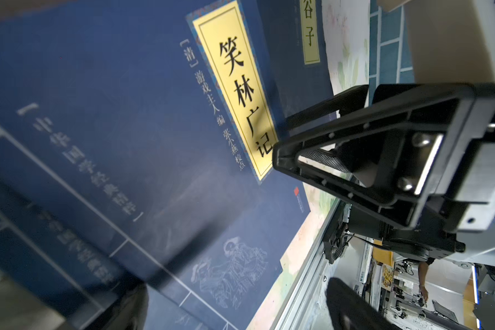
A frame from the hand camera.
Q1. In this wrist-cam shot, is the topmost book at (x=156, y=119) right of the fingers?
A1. No

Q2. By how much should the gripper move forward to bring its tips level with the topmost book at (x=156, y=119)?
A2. 2.5 centimetres

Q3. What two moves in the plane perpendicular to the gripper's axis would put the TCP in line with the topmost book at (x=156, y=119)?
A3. 3.8 centimetres left, 7.1 centimetres up

